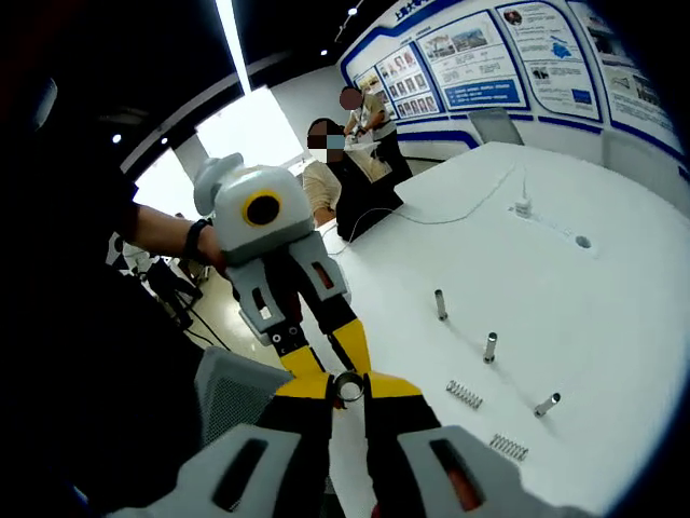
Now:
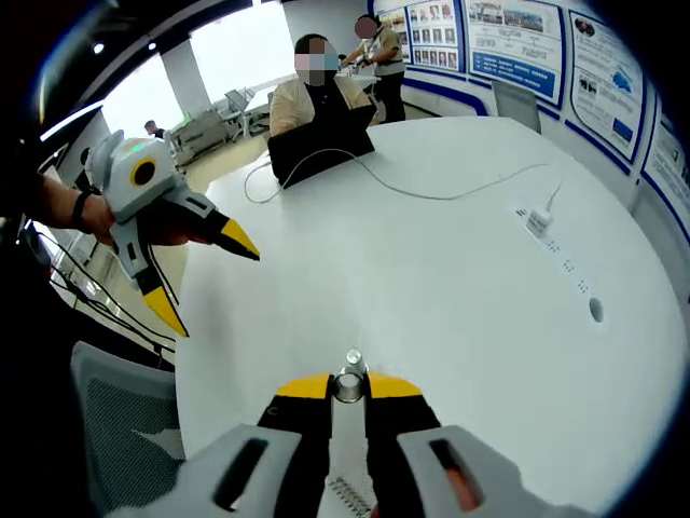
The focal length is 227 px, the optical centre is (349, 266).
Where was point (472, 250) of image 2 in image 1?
[485, 241]
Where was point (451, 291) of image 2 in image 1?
[479, 265]
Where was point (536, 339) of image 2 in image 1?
[542, 271]
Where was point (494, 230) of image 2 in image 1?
[496, 225]
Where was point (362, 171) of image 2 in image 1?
[400, 219]
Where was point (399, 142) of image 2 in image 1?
[420, 191]
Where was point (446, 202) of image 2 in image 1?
[461, 220]
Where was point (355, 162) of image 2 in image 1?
[393, 214]
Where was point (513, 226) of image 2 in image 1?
[508, 219]
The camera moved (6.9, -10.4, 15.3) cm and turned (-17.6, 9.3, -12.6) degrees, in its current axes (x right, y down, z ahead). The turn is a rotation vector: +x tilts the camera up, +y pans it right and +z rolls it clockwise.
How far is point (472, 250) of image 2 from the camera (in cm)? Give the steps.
In image 1: (485, 241)
Lens distortion: too large to triangulate
Depth by eye ≈ 27.4 cm
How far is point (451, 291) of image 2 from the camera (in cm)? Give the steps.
In image 1: (479, 265)
Lens distortion: too large to triangulate
Depth by eye ≈ 24.6 cm
